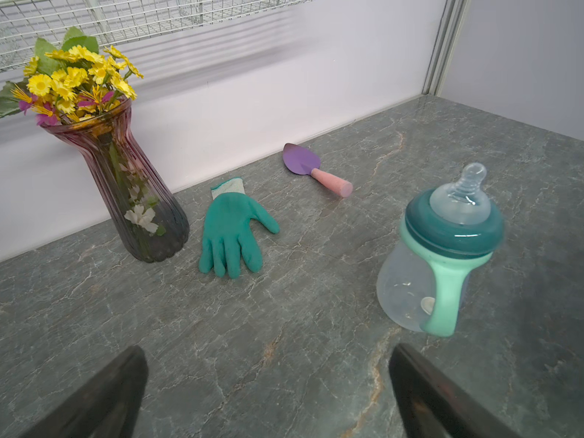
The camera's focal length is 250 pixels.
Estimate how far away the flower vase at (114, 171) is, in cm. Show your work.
Actual span ≈ 20.5 cm
Opposite edges: (89, 118), (157, 261)
Span in the image = sqrt((157 - 89)^2 + (261 - 118)^2) = 158 px
Distance from the camera = focal length * actual span / span in the image = 250 * 20.5 / 158 = 32.4 cm
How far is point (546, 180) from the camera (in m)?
0.41
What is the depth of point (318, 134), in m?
0.61
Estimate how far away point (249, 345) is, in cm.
28.9
